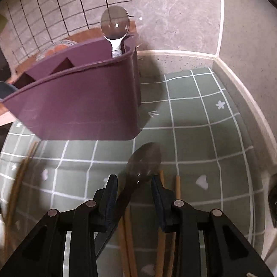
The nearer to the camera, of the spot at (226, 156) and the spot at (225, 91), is the spot at (226, 156).
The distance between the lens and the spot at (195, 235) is 1.9 in.
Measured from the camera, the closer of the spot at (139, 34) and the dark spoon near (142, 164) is the dark spoon near (142, 164).
